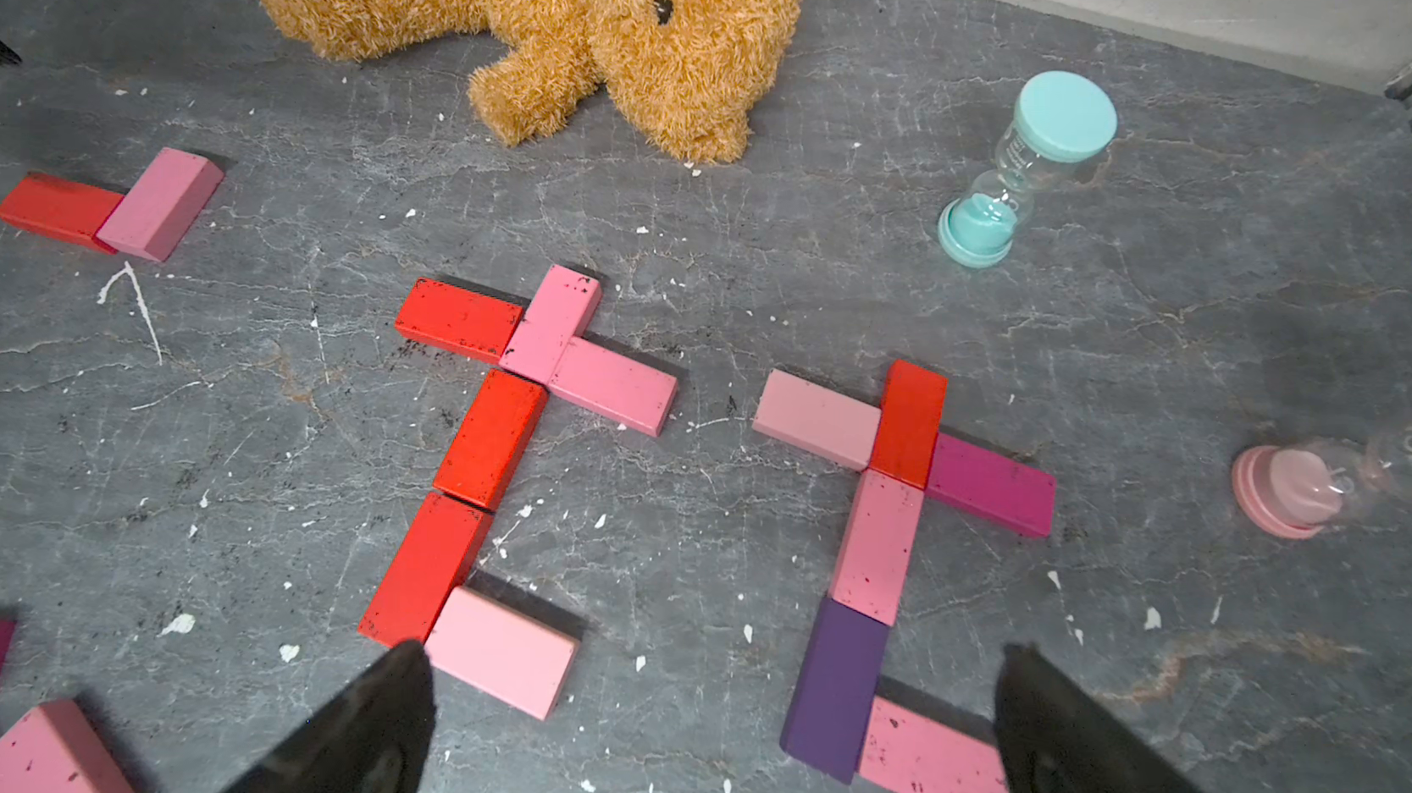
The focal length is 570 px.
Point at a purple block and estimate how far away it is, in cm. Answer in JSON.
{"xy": [836, 685], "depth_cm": 24.5}
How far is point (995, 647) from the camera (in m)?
0.27
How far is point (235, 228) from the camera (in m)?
0.33
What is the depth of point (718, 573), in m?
0.27
